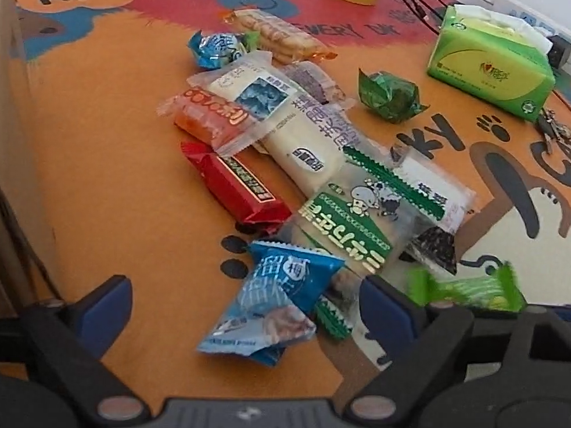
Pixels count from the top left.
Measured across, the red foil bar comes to 0.02 m.
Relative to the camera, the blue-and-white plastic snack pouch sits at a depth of 0.16 m.
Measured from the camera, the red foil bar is 0.22 m away.
